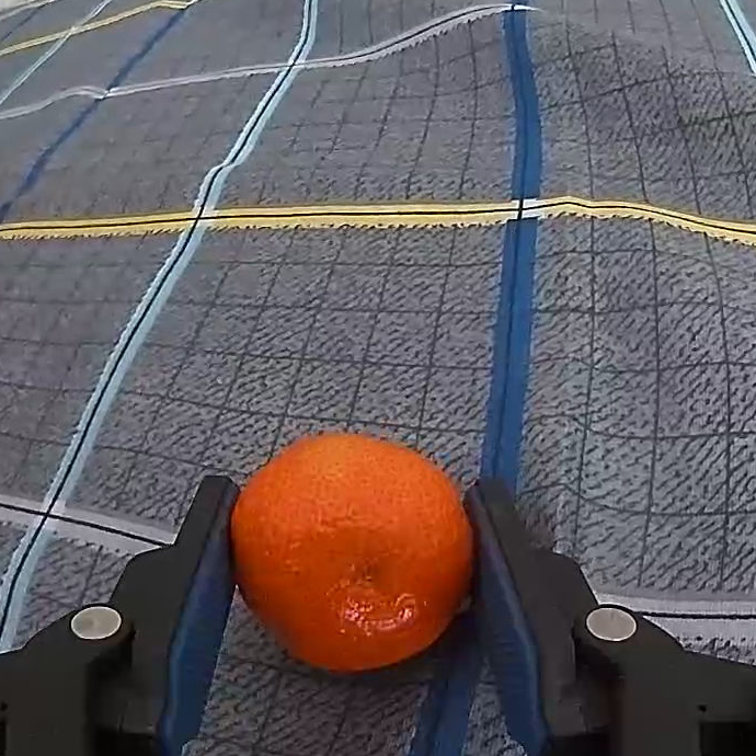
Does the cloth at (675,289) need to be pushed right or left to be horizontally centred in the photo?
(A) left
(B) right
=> A
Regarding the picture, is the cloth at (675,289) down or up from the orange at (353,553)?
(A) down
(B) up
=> B
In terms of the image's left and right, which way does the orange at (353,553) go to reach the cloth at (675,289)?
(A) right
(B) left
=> A
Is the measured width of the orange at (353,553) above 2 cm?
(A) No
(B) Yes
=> B
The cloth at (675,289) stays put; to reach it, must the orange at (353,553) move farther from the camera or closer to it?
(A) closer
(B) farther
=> B
